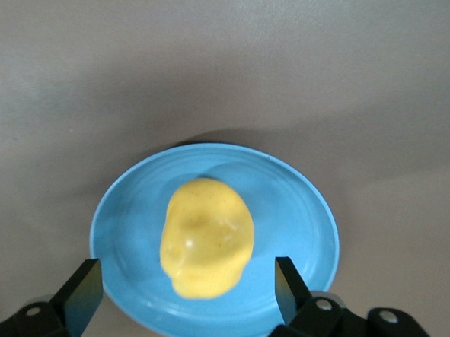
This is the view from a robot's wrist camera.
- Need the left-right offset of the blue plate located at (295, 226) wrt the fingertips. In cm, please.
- Right 8.3 centimeters
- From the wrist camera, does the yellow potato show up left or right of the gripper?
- Right
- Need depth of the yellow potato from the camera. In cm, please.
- Around 19.5 centimeters
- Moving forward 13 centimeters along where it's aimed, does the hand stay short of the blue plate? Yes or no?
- No
